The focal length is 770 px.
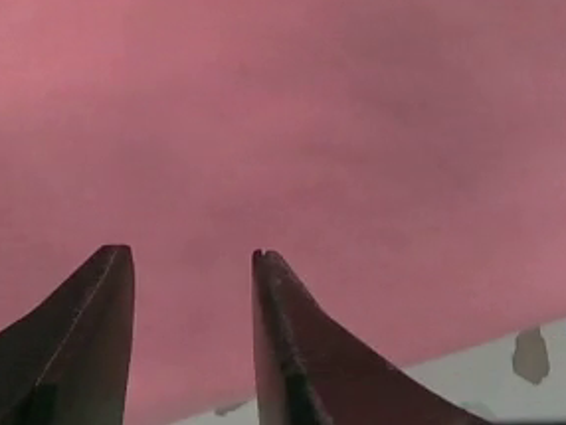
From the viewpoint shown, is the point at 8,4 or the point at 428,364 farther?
the point at 428,364

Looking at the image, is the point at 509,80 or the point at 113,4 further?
the point at 509,80

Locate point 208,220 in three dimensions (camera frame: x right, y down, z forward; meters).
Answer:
(-0.021, 0.002, 0.212)

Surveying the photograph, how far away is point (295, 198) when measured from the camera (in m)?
0.215

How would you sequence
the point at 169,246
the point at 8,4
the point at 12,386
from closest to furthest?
the point at 12,386
the point at 8,4
the point at 169,246

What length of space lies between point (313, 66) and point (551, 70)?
69 millimetres

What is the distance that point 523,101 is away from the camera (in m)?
0.221

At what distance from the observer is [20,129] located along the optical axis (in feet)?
0.649

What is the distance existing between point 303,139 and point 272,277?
3.66 inches

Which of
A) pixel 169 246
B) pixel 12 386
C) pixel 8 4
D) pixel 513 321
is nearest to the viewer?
pixel 12 386

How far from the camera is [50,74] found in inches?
7.74

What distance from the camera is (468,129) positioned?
220 millimetres

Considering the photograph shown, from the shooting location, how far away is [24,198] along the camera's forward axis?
0.201m

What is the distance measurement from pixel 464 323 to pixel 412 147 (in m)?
0.054

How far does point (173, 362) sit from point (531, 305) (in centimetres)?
10.5

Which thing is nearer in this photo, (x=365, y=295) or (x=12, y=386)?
(x=12, y=386)

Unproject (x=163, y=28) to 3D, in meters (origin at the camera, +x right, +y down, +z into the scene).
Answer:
(-0.032, -0.049, 0.201)

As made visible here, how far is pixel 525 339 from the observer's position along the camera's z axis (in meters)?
0.241

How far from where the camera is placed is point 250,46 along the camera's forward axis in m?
0.206

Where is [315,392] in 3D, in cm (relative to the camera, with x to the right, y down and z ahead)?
(0.3, 1.9, 8.4)

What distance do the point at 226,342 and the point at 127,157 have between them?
0.059 meters

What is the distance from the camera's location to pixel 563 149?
0.746 ft

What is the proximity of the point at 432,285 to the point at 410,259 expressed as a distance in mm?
10
